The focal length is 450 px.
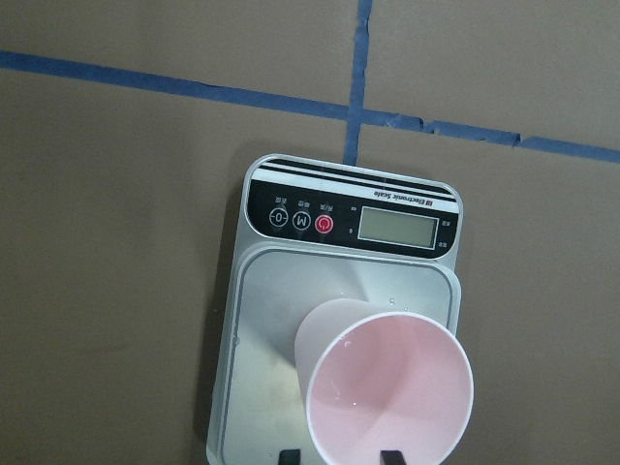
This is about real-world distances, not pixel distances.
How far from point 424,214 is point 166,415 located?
215mm

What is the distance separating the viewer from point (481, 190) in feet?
1.077

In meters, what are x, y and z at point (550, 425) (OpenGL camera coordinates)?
(0.190, -0.151, -0.355)

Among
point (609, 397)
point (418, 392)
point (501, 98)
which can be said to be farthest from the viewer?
point (609, 397)

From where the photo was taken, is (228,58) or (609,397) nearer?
(228,58)

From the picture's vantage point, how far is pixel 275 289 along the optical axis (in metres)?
0.270

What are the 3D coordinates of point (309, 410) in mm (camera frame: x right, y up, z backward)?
(0, -74, -190)

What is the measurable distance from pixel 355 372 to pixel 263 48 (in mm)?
211

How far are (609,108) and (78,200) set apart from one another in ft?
1.267

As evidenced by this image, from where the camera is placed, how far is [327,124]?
302 millimetres

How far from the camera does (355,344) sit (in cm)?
27.4

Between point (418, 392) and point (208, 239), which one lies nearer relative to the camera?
point (418, 392)

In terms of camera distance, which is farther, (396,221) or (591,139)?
(591,139)

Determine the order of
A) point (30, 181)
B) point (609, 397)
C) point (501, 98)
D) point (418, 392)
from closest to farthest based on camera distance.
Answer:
point (418, 392)
point (30, 181)
point (501, 98)
point (609, 397)

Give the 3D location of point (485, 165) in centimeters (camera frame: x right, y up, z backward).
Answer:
(12.7, 5.1, -32.7)

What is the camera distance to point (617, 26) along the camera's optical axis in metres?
0.342

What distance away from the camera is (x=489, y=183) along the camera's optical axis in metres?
0.329

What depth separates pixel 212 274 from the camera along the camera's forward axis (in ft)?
0.962

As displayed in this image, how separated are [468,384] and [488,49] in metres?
0.238

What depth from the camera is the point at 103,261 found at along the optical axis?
27.9 cm

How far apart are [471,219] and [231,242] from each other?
0.568 feet

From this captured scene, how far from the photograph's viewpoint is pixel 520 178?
33.4cm

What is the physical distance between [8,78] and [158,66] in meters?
0.085
